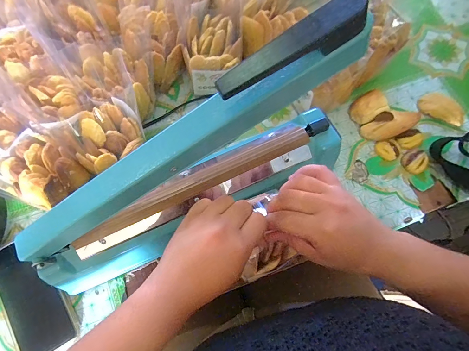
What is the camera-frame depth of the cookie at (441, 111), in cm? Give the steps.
Edge pixels: (417, 100), (464, 117)
Real size parallel to the image plane ~ 7.5 cm
Size in the image = sqrt((464 - 417)**2 + (117 - 100)**2) = 50 px
Focal length ~ 290 px
Depth = focal length * real size / size in the image = 290 * 7.5 / 50 = 43.5 cm
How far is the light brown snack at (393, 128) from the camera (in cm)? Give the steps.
Edge pixels: (360, 136), (419, 113)
Real size parallel to the image plane ~ 9.4 cm
Size in the image = sqrt((419 - 360)**2 + (136 - 113)**2) = 63 px
Depth = focal length * real size / size in the image = 290 * 9.4 / 63 = 43.3 cm
